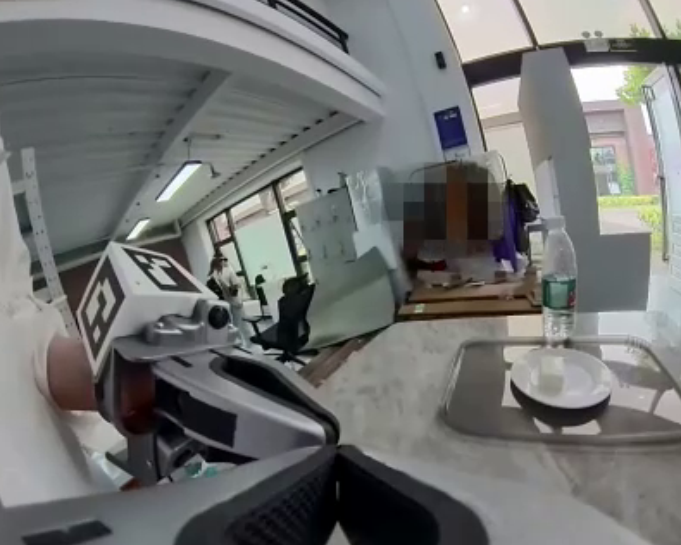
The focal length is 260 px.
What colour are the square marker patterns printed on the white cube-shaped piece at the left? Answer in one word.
Black
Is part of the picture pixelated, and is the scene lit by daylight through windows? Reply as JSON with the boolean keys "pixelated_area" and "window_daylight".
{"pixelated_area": true, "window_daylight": true}
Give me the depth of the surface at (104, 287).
13.2 cm
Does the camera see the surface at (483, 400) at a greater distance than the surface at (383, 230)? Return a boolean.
false
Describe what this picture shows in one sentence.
A gripper is in front of a marbled tabletop holding a tray with a small white block on a plate and a clear bottle, in a bright room with large windows and an office chair in the background.
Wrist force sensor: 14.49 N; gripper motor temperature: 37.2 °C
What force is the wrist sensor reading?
14.49 N
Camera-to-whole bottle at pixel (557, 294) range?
39.8 cm
